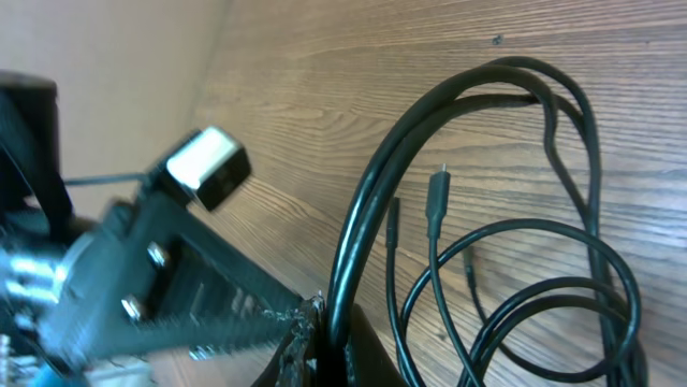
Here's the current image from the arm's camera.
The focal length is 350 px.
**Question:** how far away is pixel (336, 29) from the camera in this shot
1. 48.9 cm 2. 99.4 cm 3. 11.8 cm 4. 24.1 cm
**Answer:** 1. 48.9 cm

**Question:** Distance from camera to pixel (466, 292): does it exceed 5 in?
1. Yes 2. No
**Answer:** 1. Yes

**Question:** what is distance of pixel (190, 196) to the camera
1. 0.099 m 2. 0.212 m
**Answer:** 2. 0.212 m

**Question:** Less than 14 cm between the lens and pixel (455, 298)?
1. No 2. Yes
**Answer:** 1. No

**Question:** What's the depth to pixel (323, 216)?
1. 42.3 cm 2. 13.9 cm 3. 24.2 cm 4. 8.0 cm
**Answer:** 1. 42.3 cm

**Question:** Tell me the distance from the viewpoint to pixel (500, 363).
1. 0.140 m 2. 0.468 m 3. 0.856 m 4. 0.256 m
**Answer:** 4. 0.256 m

